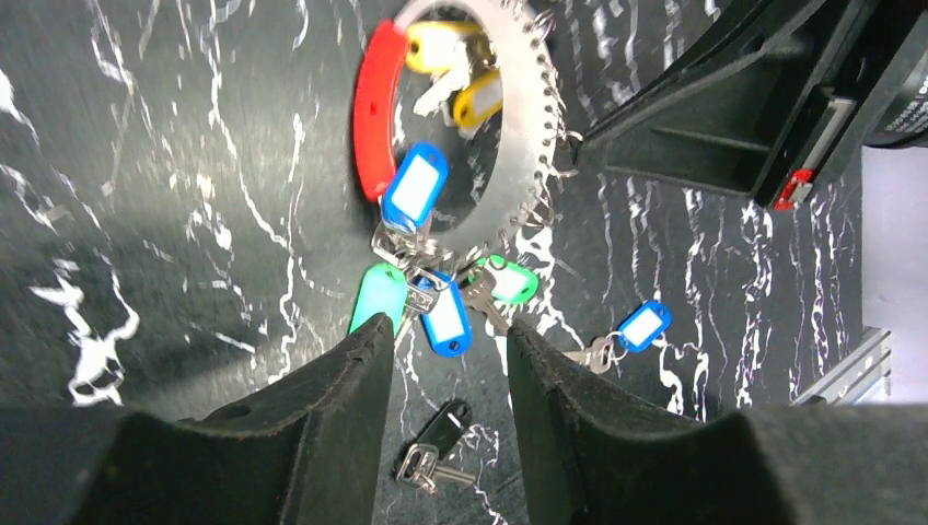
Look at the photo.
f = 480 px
Quick one: depth of the key at x=420, y=473, in inches? No need to be exact.
10

Say the depth of the yellow tag at x=478, y=103. In inches, please. No need to be exact.
9

I want to know how far the blue tag at x=417, y=185 is from the camera. In inches, please. No need to be exact.
9

Along its longest axis, how long is the yellow tag at x=478, y=103, in inches? No need to be exact.
1

Length of the straight line joining the yellow tag at x=478, y=103 and the blue tag at x=417, y=185, in inches? No need to be exact.
2

